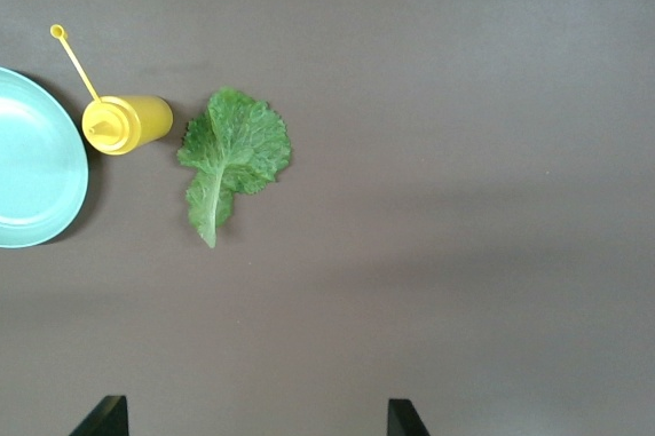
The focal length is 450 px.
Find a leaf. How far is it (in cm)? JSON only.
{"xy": [236, 145], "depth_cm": 49.1}
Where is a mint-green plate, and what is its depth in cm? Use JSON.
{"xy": [5, 160], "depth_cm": 49.9}
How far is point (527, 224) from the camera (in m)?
0.553
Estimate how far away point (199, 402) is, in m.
0.615
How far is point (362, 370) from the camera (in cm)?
61.0
